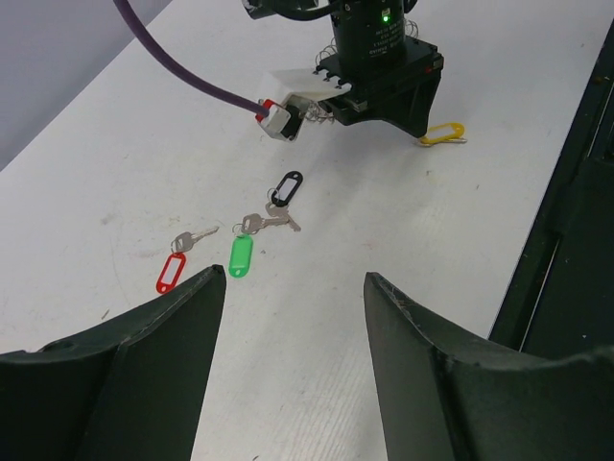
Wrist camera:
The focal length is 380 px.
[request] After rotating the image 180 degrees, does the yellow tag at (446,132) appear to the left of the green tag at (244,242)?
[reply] yes
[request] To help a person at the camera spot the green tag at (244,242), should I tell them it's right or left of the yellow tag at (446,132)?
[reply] left
